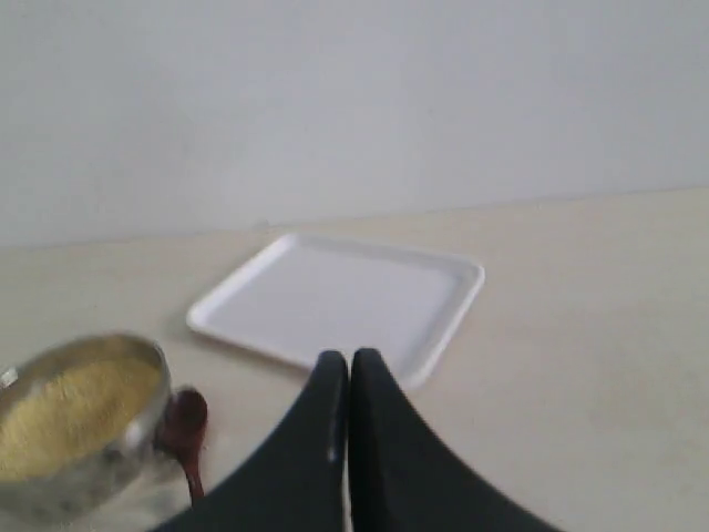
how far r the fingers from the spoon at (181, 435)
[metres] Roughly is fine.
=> about 0.33 m
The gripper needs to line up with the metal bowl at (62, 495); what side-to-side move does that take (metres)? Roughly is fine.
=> 0.17 m to the left
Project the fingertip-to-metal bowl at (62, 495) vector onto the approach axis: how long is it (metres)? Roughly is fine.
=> about 0.16 m
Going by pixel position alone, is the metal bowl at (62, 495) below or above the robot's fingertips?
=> below
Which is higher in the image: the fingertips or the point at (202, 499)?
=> the fingertips
